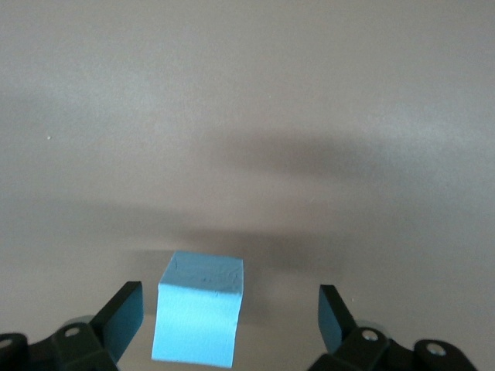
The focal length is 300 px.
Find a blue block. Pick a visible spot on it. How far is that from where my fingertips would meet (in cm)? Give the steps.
Where the fingertips would meet: pixel (231, 302), depth ≈ 16.4 cm
Blue block: pixel (199, 286), depth ≈ 20.6 cm
Forward = object depth - fingertip depth = 20.6 - 16.4 = 4.2 cm
Right of the fingertips ≈ -2.4 cm
Down from the fingertips ≈ 0.5 cm
Straight-line distance = sqrt(forward^2 + right^2 + down^2) = sqrt(4.2^2 + (-2.4)^2 + 0.5^2) = 4.9 cm
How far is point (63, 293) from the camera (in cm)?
26.2
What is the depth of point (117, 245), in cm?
25.6
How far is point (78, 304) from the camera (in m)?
0.264
